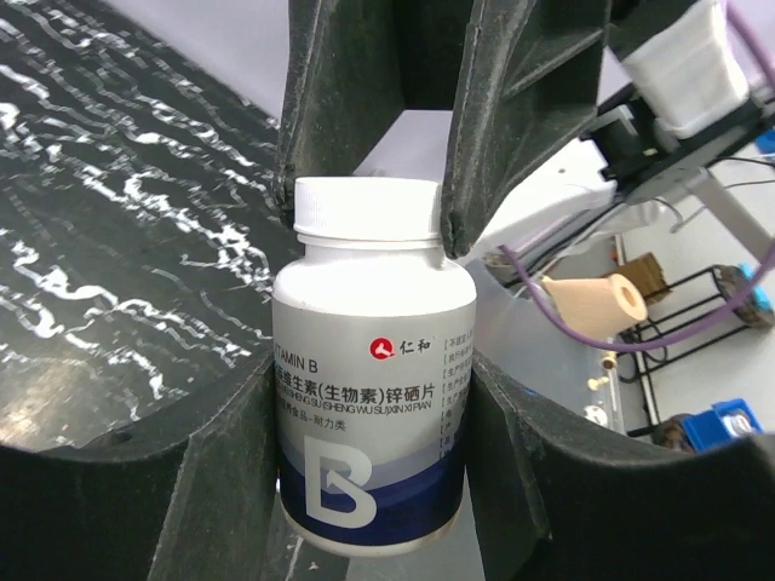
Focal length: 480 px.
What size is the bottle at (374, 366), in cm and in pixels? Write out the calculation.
Real span: about 8.5 cm
Edges: (374, 177), (374, 556)
Apparent span = 556 - 177 = 379 px
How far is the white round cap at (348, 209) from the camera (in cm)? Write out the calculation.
Real span: about 3.2 cm
Edges: (294, 209), (438, 209)
Apparent span = 438 - 294 = 144 px
Distance = focal length * real span / apparent span = 480 * 3.2 / 144 = 10.7 cm
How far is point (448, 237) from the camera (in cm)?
10.1
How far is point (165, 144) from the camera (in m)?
0.568
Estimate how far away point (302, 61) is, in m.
0.118
